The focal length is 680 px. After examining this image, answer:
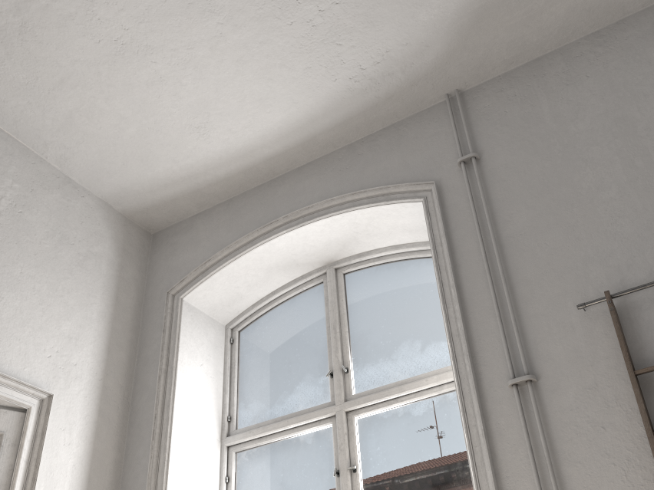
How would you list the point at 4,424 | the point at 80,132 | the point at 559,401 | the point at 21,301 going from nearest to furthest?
the point at 559,401 < the point at 4,424 < the point at 21,301 < the point at 80,132

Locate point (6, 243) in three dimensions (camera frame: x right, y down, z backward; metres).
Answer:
(-1.85, -0.01, -3.97)

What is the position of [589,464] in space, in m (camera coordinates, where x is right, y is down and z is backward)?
(1.07, 0.90, -2.76)

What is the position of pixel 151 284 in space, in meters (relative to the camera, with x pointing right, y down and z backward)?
(-1.24, 0.28, -4.87)

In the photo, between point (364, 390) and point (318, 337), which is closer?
point (364, 390)

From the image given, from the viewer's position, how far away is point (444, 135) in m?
4.08

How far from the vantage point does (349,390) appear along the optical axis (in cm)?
414

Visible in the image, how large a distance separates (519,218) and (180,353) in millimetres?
2285

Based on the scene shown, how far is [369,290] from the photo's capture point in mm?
4461

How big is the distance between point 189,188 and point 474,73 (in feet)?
6.83

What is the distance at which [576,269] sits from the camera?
320 centimetres

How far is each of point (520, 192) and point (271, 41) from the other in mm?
1606

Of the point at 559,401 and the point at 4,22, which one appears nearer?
the point at 559,401

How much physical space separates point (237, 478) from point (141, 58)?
2599 mm

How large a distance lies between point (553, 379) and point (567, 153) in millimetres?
1235

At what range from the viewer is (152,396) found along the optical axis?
4305mm

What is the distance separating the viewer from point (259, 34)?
12.4 feet

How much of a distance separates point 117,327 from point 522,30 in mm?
3122

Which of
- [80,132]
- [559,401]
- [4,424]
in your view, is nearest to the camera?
[559,401]

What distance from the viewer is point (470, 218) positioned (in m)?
3.67

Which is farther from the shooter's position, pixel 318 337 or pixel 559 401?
pixel 318 337

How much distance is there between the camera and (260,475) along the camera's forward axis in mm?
4206

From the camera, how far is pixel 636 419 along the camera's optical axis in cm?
275
